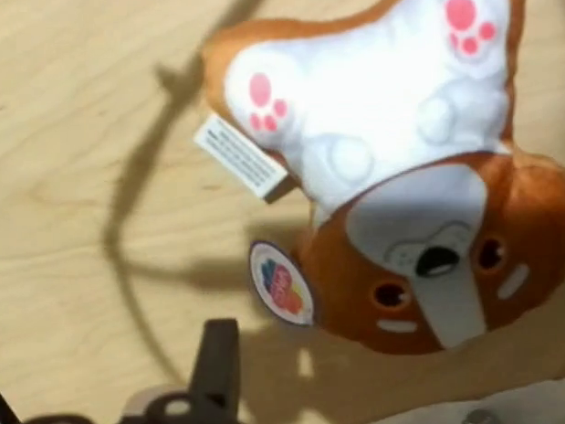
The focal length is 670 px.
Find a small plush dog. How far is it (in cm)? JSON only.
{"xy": [413, 121], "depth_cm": 19.8}
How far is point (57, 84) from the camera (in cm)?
27.3
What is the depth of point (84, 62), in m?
0.267
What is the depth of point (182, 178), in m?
0.286
